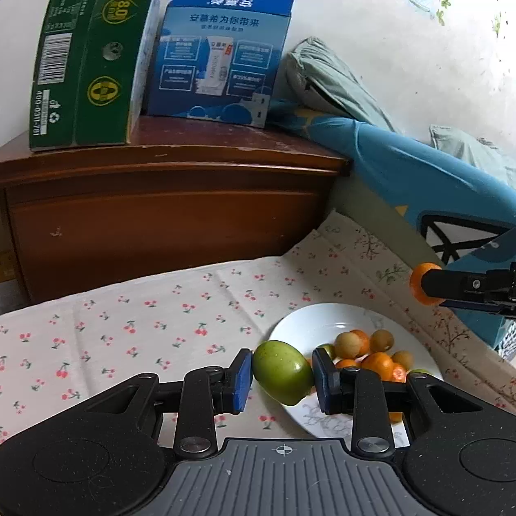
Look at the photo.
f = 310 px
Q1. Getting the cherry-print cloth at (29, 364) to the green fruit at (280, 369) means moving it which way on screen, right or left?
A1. right

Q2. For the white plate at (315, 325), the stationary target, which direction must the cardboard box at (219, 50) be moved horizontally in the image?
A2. right

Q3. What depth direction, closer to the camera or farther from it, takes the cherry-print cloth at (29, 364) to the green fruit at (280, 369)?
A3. closer

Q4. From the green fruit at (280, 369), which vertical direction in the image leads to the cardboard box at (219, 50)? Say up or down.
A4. up

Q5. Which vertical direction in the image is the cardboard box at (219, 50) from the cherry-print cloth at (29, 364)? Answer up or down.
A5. up

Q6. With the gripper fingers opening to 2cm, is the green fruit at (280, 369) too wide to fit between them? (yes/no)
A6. yes

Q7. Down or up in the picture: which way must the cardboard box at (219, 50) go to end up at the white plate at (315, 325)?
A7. down

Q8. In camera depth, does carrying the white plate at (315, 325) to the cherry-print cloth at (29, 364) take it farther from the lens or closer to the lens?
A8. closer

